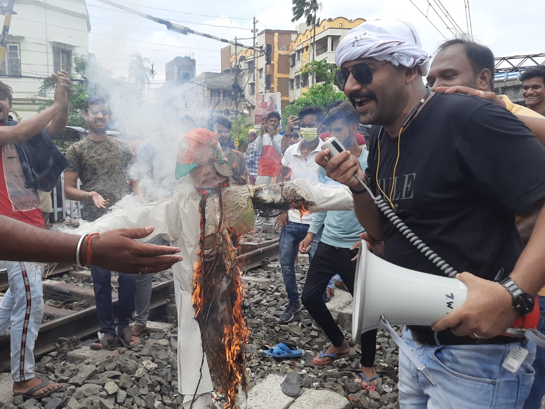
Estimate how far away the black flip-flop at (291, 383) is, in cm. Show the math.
Edges: (290, 372), (290, 397)
Actual size ≈ 22.9 cm
Size in the image = 397 − 372 = 25 px
Focal length ≈ 460 px
Depth = focal length × actual size / size in the image = 460 × 22.9 / 25 = 421.4 cm
